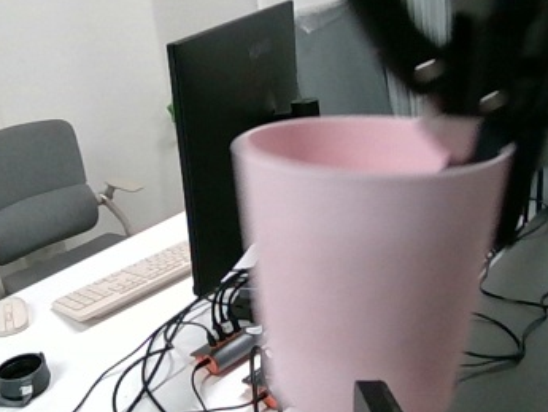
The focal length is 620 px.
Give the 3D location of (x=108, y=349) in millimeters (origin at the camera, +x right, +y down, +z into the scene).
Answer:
(-261, 225, 957)

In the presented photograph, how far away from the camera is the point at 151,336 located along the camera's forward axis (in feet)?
3.19

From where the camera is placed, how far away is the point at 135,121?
2633mm

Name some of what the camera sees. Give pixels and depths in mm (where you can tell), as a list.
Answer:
- grey chair (37,199): 2089 mm
- dark monitor (227,140)
- keyboard (123,282): 1144 mm

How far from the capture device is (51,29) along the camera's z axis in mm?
2266

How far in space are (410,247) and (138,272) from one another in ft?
3.36

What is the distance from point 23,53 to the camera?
7.191 feet

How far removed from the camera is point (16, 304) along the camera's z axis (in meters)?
1.09

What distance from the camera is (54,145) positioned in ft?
7.08

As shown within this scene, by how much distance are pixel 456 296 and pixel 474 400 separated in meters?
0.61

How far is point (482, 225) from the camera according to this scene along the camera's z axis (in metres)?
0.21

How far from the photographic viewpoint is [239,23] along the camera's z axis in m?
0.84

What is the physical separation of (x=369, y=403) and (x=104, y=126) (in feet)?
8.24

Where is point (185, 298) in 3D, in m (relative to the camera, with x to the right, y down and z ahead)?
(-0.159, 0.163, 1.088)

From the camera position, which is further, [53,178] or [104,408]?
[53,178]

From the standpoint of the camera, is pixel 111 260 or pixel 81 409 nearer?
pixel 81 409

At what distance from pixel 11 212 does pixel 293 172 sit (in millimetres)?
2026

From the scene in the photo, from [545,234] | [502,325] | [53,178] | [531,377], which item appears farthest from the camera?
[53,178]
